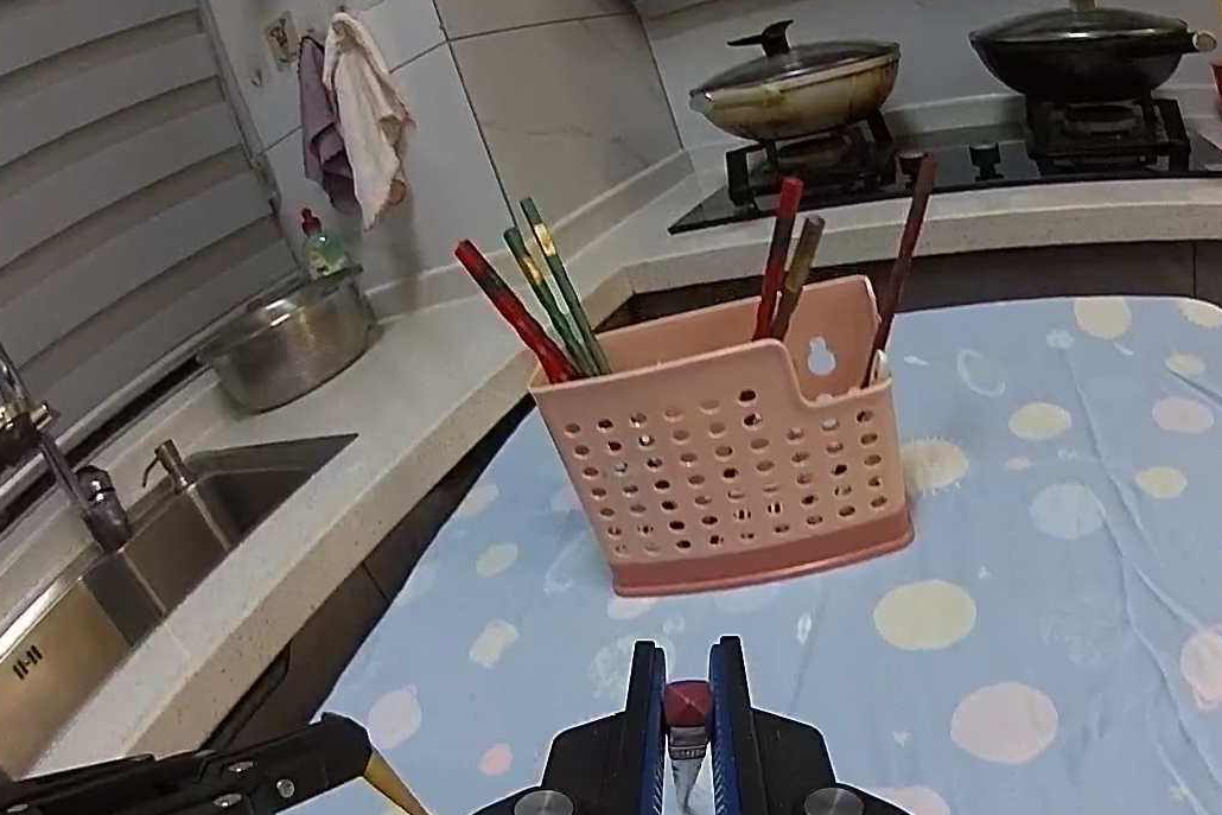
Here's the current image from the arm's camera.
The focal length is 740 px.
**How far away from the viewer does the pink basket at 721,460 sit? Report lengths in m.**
Somewhere near 0.388 m.

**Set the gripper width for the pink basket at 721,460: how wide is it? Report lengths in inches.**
7.1 in wide.

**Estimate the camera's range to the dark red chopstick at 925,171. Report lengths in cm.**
Estimated at 35.4 cm.

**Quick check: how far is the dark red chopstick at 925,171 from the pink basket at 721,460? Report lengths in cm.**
Looks like 19.2 cm.

